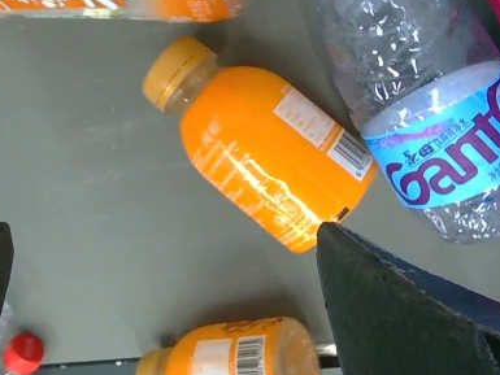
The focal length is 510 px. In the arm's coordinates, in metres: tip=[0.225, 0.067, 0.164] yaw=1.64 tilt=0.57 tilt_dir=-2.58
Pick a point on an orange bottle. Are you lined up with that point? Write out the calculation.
Orange bottle: at (285, 162)
Going straight down, the gripper lands at: (227, 133)
Gap right in the picture ≈ 0.027 m
Gap up in the picture ≈ -0.010 m
Picture right, in the arm's axes = (cos(yaw), sin(yaw)) = (cos(1.64), sin(1.64)) = (-0.069, 0.998)
Picture up, in the arm's axes = (-sin(yaw), cos(yaw)) = (-0.998, -0.069)
Move = gap right × picture right + gap up × picture up = 0.027 × (-0.069, 0.998) + (-0.010) × (-0.998, -0.069) = (0.008, 0.028) m
Goal = tip + move = (0.225, 0.067) + (0.008, 0.028) = (0.233, 0.095) m
Distance to move = √(0.008² + 0.028²) = 0.029 m
Lined up (within 0.02 m)? 0.029 ≥ 0.02, so no
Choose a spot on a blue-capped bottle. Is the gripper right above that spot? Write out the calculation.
Blue-capped bottle: at (440, 114)
Going straight down, the gripper lands at: (227, 133)
Gap right in the picture ≈ 0.087 m
Gap up in the picture ≈ 0.020 m
Picture right, in the arm's axes = (cos(yaw), sin(yaw)) = (cos(1.64), sin(1.64)) = (-0.069, 0.998)
Picture up, in the arm's axes = (-sin(yaw), cos(yaw)) = (-0.998, -0.069)
Move = gap right × picture right + gap up × picture up = 0.087 × (-0.069, 0.998) + 0.020 × (-0.998, -0.069) = (-0.026, 0.085) m
Goal = tip + move = (0.225, 0.067) + (-0.026, 0.085) = (0.199, 0.152) m
Distance to move = √((-0.026)² + 0.085²) = 0.089 m
Lined up (within 0.02 m)? 0.089 ≥ 0.02, so no
